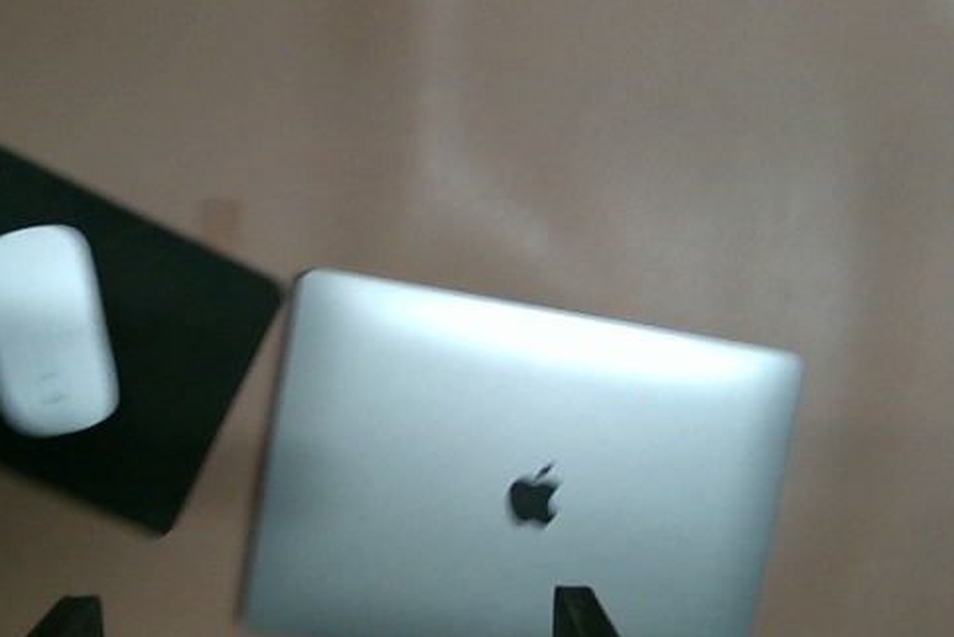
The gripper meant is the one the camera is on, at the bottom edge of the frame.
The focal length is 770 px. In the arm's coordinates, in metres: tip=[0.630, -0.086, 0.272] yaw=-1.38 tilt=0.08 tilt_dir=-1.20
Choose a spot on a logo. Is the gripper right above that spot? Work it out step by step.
Logo: at (529, 495)
Where the gripper would land: (327, 394)
Offset right in the picture ≈ 0.116 m
Offset up in the picture ≈ -0.063 m
Picture right, in the arm's axes = (cos(yaw), sin(yaw)) = (cos(-1.38), sin(-1.38)) = (0.190, -0.982)
Picture up, in the arm's axes = (-sin(yaw), cos(yaw)) = (0.982, 0.190)
Move = offset right × picture right + offset up × picture up = 0.116 × (0.190, -0.982) + (-0.063) × (0.982, 0.190) = (-0.040, -0.126) m
Goal = tip + move = (0.630, -0.086) + (-0.040, -0.126) = (0.590, -0.212) m
Length of the move = √((-0.040)² + (-0.126)²) = 0.132 m
Lined up (within 0.02 m)? 0.132 ≥ 0.02, so no
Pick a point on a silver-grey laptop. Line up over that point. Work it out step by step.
Silver-grey laptop: at (477, 452)
Where the gripper would land: (327, 394)
Offset right in the picture ≈ 0.086 m
Offset up in the picture ≈ -0.036 m
Picture right, in the arm's axes = (cos(yaw), sin(yaw)) = (cos(-1.38), sin(-1.38)) = (0.190, -0.982)
Picture up, in the arm's axes = (-sin(yaw), cos(yaw)) = (0.982, 0.190)
Move = offset right × picture right + offset up × picture up = 0.086 × (0.190, -0.982) + (-0.036) × (0.982, 0.190) = (-0.019, -0.091) m
Goal = tip + move = (0.630, -0.086) + (-0.019, -0.091) = (0.611, -0.177) m
Length of the move = √((-0.019)² + (-0.091)²) = 0.093 m
Lined up before moving (within 0.02 m)? 0.093 ≥ 0.02, so no
